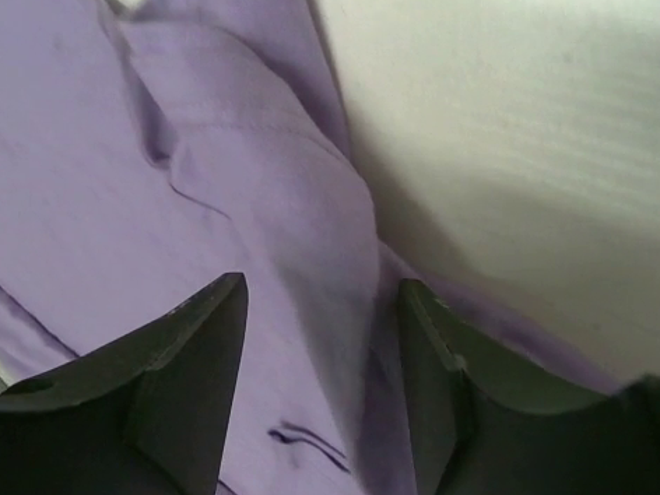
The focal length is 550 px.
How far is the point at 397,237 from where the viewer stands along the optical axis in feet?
0.554

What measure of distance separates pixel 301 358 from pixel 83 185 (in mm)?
161

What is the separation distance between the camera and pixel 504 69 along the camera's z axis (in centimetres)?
12.8

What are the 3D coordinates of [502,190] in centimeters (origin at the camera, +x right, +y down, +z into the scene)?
(4.5, -1.5, 14.0)

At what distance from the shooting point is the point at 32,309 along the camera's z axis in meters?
0.433

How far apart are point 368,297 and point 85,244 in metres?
0.225

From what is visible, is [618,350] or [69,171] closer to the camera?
[618,350]

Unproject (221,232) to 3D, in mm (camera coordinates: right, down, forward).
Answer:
(-44, -6, 223)

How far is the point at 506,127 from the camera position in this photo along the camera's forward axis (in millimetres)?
133

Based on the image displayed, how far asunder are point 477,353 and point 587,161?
6.0cm

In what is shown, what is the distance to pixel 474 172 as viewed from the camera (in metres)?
0.143

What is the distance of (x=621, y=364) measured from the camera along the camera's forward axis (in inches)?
5.37

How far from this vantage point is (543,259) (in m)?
0.140

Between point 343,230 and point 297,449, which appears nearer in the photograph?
point 343,230

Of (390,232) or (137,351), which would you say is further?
(390,232)

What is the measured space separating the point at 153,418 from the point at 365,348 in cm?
8.5

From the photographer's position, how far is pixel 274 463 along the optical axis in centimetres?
26.7

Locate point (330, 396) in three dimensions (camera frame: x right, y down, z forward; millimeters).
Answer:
(0, 44, 163)

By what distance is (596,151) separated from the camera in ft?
0.398

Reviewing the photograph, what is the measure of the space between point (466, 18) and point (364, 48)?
0.032 meters

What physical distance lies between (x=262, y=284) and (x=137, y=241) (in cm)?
9.6

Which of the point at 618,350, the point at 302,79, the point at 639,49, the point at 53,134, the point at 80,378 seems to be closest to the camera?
the point at 80,378

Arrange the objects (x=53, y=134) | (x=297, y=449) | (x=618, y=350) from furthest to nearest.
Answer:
(x=53, y=134)
(x=297, y=449)
(x=618, y=350)
